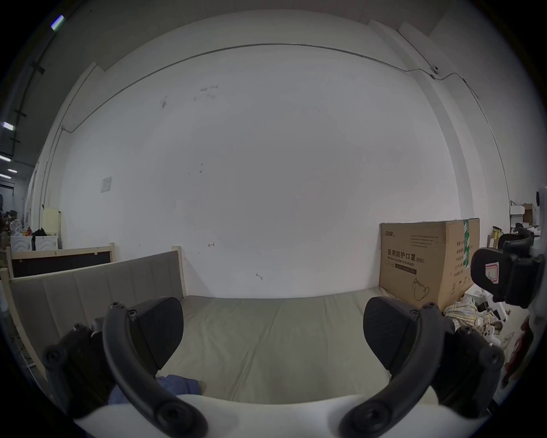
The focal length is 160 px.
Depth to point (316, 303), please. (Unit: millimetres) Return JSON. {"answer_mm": 919}
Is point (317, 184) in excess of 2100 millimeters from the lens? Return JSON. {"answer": false}
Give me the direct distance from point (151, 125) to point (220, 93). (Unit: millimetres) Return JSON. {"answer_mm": 769}
